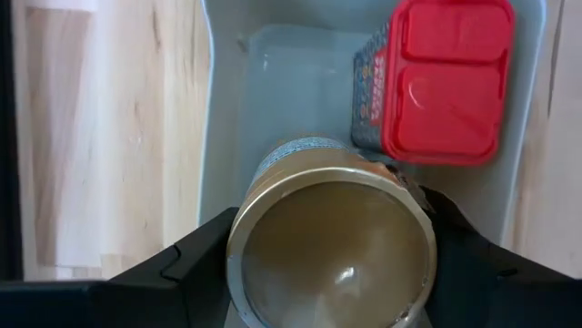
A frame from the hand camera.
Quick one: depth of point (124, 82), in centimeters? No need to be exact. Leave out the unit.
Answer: 19
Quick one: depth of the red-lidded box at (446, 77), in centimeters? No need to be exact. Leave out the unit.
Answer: 11
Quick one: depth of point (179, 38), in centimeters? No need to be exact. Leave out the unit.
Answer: 19
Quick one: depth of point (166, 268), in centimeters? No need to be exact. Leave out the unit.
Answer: 6
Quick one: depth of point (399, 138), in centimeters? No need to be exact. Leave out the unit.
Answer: 12
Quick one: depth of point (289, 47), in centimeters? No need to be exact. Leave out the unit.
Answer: 19
